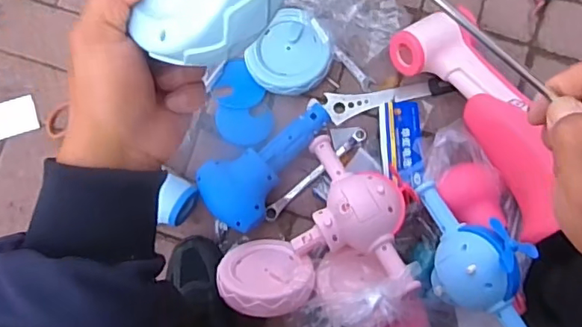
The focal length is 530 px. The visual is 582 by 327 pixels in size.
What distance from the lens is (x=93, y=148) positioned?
31.9 centimetres

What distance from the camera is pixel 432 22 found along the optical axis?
0.827 metres

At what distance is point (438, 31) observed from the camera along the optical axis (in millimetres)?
828

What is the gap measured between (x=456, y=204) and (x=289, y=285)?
0.932 ft

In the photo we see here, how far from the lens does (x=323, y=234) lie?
0.783m

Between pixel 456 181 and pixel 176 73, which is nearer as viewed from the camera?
pixel 176 73

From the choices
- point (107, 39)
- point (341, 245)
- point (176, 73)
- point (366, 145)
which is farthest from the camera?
point (366, 145)

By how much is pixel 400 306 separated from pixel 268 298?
189mm

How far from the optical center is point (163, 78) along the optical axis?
1.200ft

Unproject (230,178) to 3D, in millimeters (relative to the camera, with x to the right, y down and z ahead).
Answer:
(-94, 23, 827)

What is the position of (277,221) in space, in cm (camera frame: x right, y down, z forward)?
(-2.2, 9.5, 86.9)

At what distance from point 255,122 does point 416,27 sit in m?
0.301

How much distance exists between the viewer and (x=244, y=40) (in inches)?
11.38

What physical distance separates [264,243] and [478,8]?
550mm

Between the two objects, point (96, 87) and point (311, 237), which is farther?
point (311, 237)

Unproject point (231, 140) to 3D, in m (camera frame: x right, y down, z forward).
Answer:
(-0.098, -0.037, 0.874)

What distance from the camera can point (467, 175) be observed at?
0.797 meters

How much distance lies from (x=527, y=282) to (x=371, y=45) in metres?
0.457

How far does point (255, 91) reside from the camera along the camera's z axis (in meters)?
0.890

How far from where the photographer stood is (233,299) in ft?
2.474

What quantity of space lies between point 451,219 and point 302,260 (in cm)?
23.2

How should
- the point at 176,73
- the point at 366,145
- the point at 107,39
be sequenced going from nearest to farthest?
the point at 107,39, the point at 176,73, the point at 366,145

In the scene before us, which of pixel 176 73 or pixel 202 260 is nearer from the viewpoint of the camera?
pixel 176 73
